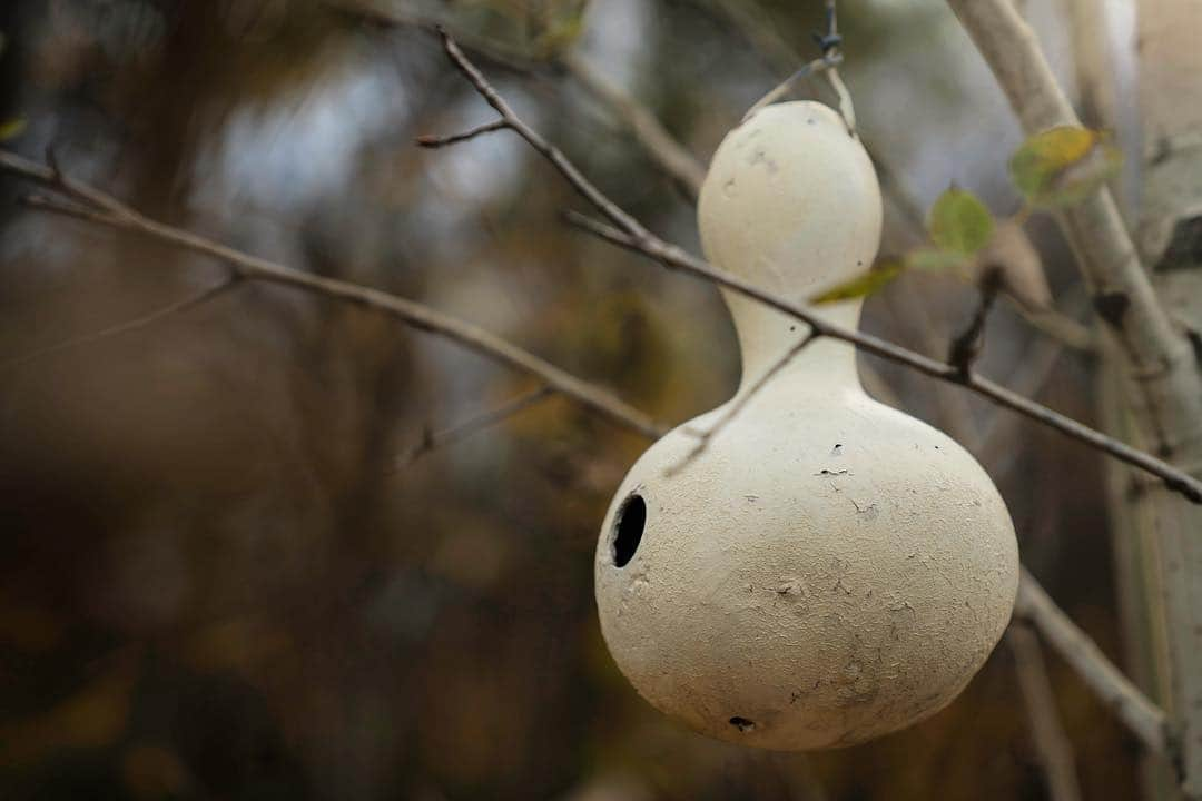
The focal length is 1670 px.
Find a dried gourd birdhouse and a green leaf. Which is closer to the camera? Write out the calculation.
Dried gourd birdhouse: pixel (801, 492), depth ≈ 79.0 cm
Green leaf: pixel (1063, 166), depth ≈ 71.5 cm
Comparison: 71.5 < 79.0
Answer: green leaf
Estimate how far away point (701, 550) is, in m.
0.798
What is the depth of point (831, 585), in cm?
77.9
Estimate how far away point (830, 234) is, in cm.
87.4
